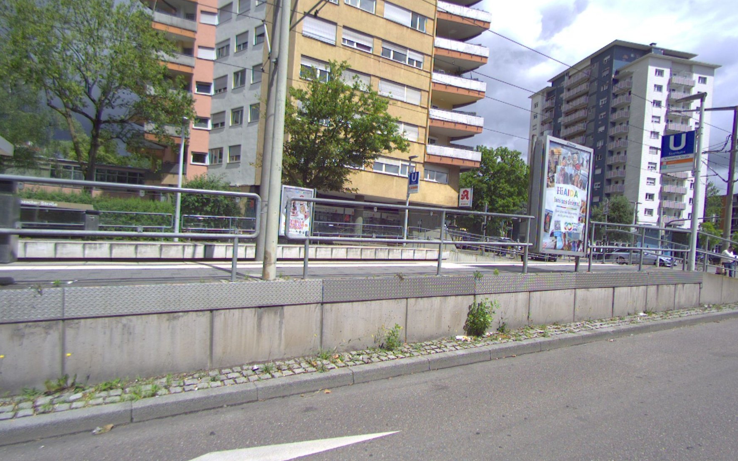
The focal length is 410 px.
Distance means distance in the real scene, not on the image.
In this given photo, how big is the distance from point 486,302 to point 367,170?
25309mm

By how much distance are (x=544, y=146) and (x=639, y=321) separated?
352 cm

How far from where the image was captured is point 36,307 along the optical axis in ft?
11.1

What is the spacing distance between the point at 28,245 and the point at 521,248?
11.5 m

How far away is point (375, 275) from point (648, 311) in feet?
20.6

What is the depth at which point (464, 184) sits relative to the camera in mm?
34162

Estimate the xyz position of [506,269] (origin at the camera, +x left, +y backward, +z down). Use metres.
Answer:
(-2.33, -6.99, 0.63)

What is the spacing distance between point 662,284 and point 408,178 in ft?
37.3

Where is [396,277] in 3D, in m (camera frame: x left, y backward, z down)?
(-0.35, -5.20, 0.57)

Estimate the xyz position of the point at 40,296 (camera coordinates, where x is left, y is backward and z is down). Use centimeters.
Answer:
(271, -339, 53)

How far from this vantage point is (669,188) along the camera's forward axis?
77.1 m

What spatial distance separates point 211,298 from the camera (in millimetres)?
4074

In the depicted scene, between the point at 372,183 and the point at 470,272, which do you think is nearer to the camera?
the point at 470,272

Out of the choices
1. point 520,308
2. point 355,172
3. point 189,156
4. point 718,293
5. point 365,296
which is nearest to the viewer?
point 365,296

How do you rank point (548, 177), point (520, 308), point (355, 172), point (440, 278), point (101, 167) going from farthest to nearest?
point (101, 167), point (355, 172), point (548, 177), point (520, 308), point (440, 278)

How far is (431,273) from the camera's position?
553 centimetres

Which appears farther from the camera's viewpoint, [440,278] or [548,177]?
[548,177]

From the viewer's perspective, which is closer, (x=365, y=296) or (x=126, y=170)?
(x=365, y=296)

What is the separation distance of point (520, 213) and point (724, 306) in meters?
6.60

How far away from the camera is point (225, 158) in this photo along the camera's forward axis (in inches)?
1260

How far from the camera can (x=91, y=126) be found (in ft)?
81.8

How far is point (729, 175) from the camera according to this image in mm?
24138

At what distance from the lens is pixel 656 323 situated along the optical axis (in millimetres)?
7557
